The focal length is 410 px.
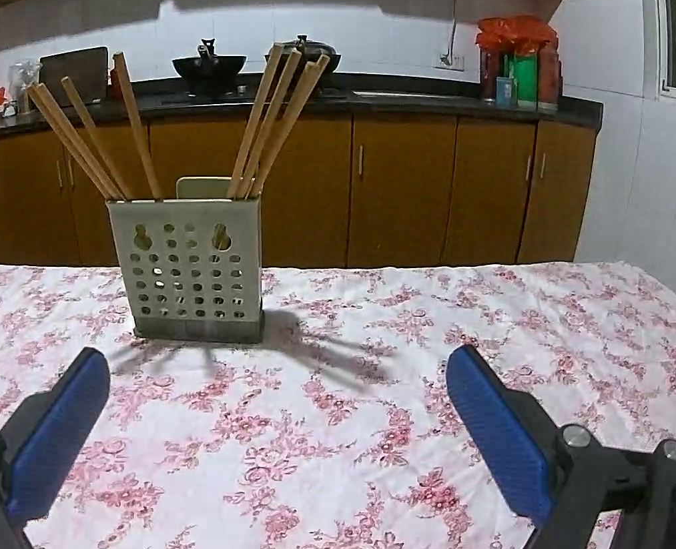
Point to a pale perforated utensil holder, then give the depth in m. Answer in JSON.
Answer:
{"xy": [193, 267], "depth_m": 0.339}

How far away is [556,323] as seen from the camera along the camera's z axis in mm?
435

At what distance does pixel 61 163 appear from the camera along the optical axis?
1314mm

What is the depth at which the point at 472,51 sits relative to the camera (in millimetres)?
1852

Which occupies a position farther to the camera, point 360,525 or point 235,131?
point 235,131

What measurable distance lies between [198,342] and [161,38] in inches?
74.19

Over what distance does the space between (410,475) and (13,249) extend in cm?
194.4

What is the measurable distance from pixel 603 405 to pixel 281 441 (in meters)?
0.285

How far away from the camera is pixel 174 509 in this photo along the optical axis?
8.46 inches

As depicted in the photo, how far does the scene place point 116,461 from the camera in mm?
237

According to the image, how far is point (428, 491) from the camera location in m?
0.245

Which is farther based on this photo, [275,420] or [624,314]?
[624,314]

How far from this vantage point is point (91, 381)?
0.096m

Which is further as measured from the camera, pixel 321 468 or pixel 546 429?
pixel 321 468

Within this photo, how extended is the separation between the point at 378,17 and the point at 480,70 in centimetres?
60.3

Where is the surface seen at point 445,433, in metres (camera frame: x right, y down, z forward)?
(0.085, 0.122, 0.292)

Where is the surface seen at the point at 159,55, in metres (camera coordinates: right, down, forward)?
(-0.850, -1.071, 1.664)

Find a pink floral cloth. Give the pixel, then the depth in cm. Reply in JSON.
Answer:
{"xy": [515, 337], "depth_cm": 41.1}

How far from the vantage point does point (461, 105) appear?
148.1cm
